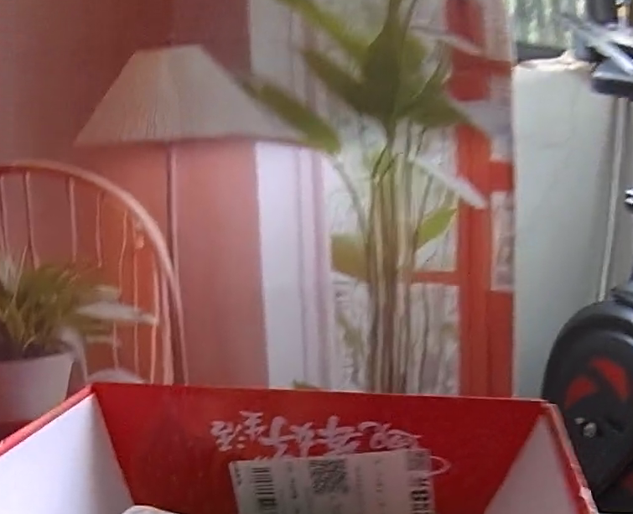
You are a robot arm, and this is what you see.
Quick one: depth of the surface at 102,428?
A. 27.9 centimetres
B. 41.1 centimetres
B
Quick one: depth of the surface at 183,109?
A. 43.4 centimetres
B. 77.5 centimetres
B
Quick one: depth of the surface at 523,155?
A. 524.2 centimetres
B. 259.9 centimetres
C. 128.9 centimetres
C
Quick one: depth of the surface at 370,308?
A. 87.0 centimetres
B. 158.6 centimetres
A
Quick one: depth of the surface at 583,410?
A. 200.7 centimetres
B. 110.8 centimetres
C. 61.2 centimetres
B
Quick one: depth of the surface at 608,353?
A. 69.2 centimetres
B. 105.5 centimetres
B
